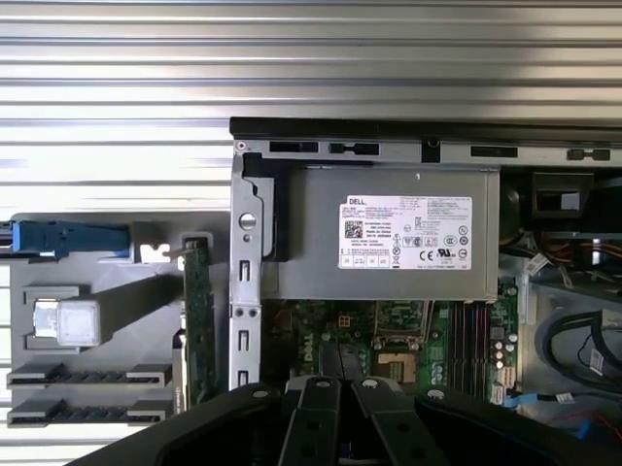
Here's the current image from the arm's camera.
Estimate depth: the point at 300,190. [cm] 22.2 cm
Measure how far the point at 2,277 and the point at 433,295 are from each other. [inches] 16.0 in
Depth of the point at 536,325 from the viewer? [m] 0.382 m
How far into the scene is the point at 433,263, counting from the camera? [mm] 224 mm
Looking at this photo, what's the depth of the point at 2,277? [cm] 37.6 cm
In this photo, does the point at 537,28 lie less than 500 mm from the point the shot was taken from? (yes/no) Yes
